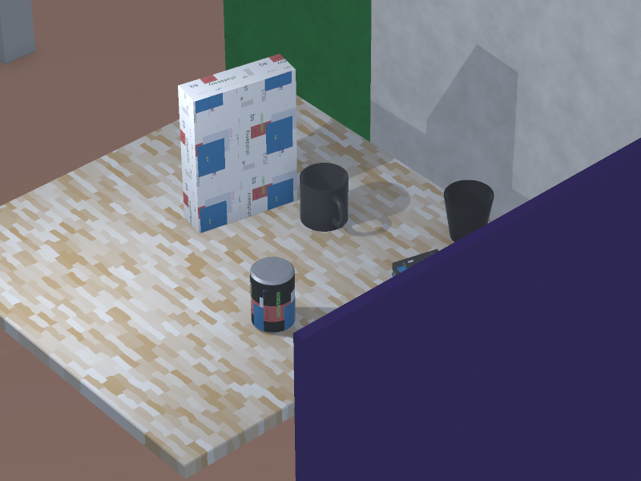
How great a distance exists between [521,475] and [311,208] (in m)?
0.648

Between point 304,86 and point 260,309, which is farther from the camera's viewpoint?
point 304,86

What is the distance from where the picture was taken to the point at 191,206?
4.259 metres

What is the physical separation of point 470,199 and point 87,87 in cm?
202.1

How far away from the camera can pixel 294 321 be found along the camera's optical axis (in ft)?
13.336

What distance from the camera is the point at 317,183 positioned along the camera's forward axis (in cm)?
430.7

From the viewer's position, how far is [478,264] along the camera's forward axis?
3.541 meters

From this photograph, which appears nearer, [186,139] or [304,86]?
[186,139]

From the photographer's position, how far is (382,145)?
496.2cm

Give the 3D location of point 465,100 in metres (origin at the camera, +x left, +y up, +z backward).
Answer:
(-0.279, 0.269, -4.684)

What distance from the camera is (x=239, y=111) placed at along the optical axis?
4160 millimetres

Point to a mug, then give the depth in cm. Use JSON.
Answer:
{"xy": [324, 196], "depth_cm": 422.4}

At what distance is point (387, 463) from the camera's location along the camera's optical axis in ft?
11.890

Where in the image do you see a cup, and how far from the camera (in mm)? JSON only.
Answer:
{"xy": [467, 207], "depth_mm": 4264}

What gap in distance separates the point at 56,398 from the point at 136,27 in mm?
1450

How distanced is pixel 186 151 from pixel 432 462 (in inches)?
31.60

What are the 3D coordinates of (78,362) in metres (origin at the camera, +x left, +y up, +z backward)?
(0.397, -0.201, -3.992)

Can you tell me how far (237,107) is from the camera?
4153 mm
